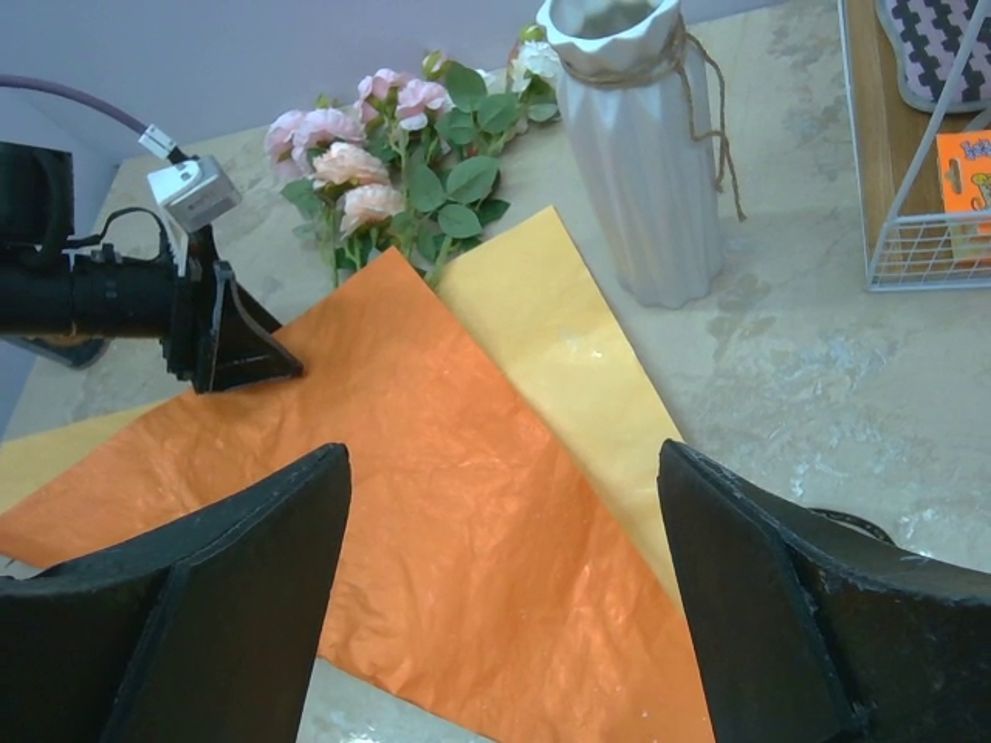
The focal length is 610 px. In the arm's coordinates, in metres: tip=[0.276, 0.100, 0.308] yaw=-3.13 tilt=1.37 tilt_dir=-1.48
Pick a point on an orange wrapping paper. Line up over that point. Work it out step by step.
Orange wrapping paper: at (497, 602)
Going straight down, the gripper lands at: (671, 601)
Error right in the picture ≈ -0.114 m
Error up in the picture ≈ 0.003 m
Picture right, in the arm's axes = (cos(yaw), sin(yaw)) = (cos(-3.13), sin(-3.13)) = (-1.000, -0.012)
Picture up, in the arm's axes = (-sin(yaw), cos(yaw)) = (0.012, -1.000)
Move = error right × picture right + error up × picture up = -0.114 × (-1.000, -0.012) + 0.003 × (0.012, -1.000) = (0.114, -0.002) m
New position = tip + move = (0.276, 0.100) + (0.114, -0.002) = (0.390, 0.098) m
Length of the move = √(0.114² + (-0.002)²) = 0.114 m
Already lined up (within 0.02 m)? 0.114 ≥ 0.02, so no
